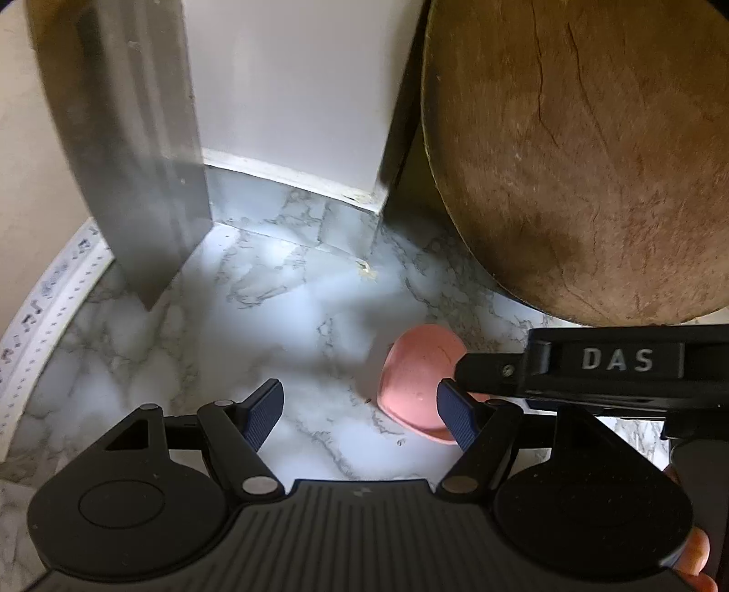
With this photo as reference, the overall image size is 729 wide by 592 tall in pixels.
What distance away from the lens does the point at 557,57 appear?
10.1 cm

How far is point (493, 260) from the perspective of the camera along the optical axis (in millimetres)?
223

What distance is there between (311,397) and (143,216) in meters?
0.149

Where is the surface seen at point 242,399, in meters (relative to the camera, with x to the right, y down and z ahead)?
(-0.068, 0.056, 0.184)

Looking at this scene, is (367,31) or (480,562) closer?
(480,562)

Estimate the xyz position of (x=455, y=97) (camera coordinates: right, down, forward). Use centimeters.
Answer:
(4.4, -9.5, 13.4)

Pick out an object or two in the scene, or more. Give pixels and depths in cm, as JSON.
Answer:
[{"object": "dish", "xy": [417, 378], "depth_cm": 18.7}, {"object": "cleaver blade", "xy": [132, 160], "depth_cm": 14.3}]

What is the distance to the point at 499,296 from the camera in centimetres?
26.5

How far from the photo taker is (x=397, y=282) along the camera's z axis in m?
0.252

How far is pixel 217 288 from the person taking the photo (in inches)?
8.70

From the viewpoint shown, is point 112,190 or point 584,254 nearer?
point 112,190

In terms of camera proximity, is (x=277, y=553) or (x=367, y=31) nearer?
(x=277, y=553)

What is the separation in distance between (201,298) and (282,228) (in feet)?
0.261

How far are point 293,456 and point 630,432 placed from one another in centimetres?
27.9

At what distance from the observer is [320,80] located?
0.520 ft

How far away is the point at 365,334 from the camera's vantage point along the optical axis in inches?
8.78

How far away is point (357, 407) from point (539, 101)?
0.629ft

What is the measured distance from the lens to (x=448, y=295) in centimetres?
25.4
